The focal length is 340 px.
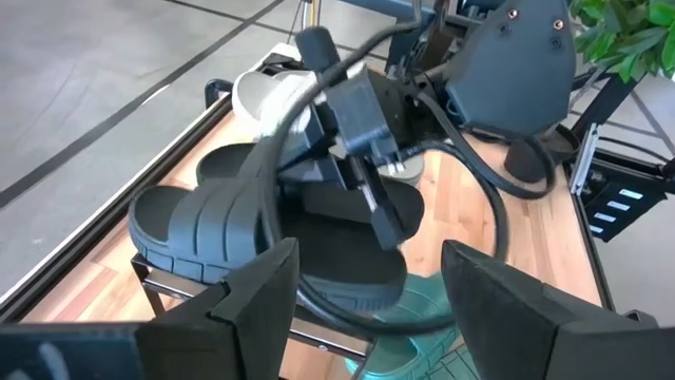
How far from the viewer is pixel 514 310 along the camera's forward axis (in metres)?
0.069

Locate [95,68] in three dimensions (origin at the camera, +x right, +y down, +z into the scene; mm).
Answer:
(-1501, -769, 2069)

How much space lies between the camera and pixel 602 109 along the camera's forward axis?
0.669m

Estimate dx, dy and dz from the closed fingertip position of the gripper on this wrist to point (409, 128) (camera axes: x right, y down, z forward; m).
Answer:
(0.033, -0.059, 0.102)

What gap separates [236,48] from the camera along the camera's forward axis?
2406 mm

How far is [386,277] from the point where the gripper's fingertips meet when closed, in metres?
0.140

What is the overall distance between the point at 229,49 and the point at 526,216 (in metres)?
2.366

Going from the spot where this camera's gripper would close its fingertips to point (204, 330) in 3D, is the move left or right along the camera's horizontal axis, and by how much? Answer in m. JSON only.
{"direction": "left", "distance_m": 0.030}

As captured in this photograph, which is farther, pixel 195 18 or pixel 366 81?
pixel 195 18

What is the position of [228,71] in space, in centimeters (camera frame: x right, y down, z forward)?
(-73.1, -79.7, 221.7)

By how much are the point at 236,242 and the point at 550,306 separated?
188 millimetres

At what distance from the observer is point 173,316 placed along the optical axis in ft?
0.197

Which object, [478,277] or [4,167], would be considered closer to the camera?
[478,277]

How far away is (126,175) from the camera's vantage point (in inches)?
62.53

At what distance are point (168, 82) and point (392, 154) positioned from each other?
7.398ft

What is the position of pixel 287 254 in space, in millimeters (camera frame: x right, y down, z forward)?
(-14, 16, 91)

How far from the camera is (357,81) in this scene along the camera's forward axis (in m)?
0.192

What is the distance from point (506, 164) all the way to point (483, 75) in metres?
0.566

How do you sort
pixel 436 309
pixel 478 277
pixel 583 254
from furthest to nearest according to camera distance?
pixel 583 254, pixel 436 309, pixel 478 277

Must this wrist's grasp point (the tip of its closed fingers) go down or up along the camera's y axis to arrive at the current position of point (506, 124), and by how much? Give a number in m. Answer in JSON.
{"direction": "up", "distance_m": 0.054}

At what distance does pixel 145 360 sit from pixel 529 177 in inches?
28.15

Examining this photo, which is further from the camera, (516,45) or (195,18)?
(195,18)

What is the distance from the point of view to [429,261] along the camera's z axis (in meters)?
0.493

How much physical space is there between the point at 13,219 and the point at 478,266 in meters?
1.901

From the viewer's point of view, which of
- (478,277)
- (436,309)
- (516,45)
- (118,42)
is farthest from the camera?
(118,42)

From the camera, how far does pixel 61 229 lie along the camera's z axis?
4.527ft

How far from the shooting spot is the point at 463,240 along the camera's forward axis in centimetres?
52.5
